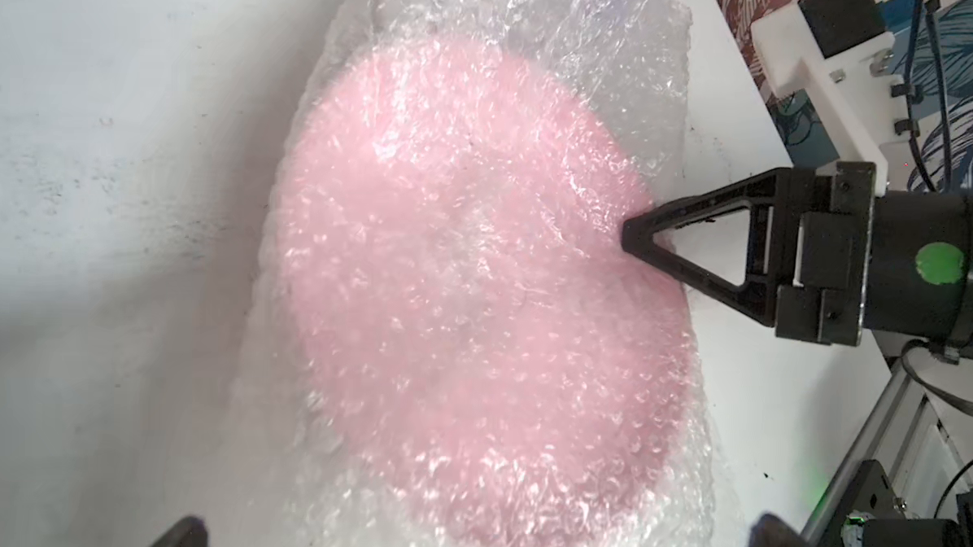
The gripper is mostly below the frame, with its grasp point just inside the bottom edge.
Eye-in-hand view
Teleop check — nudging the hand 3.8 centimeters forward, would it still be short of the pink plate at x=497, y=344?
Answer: yes
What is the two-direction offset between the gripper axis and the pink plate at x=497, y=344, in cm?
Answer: It's 0.8 centimeters right and 3.2 centimeters down.
